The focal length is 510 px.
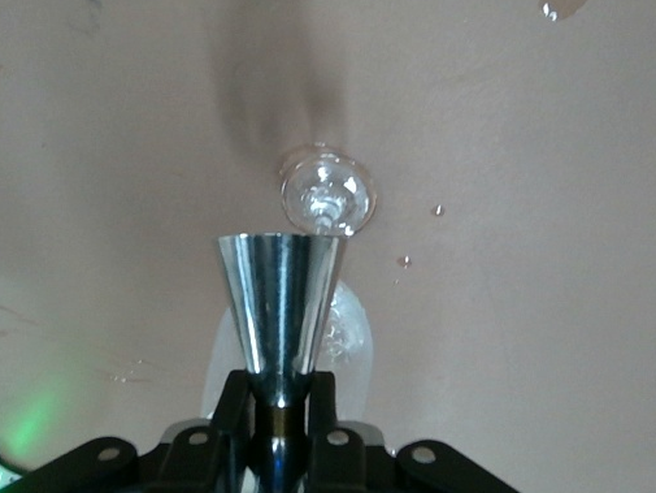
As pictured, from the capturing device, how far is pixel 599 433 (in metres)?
0.483

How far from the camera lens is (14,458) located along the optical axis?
677 millimetres

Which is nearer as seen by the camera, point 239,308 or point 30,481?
point 30,481

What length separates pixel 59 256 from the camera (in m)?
0.428

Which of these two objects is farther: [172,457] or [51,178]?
[51,178]

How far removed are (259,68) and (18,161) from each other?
20.8 cm

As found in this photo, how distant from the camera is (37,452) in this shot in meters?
0.655

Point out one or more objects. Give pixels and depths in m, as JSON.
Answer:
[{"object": "steel jigger", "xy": [281, 303], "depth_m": 0.138}]

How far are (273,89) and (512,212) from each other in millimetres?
181

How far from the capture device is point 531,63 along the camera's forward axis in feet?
0.940

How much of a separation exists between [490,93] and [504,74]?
0.042ft

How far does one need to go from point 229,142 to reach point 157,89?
5.7 centimetres

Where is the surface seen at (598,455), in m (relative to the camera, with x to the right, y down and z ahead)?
(0.264, 0.204, 0.504)

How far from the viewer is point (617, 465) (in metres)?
0.509

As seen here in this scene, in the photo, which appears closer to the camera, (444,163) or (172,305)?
(444,163)

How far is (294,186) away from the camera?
353 millimetres

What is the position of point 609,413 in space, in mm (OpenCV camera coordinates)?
(253, 149, 463)

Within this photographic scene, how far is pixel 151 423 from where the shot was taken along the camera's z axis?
575 millimetres
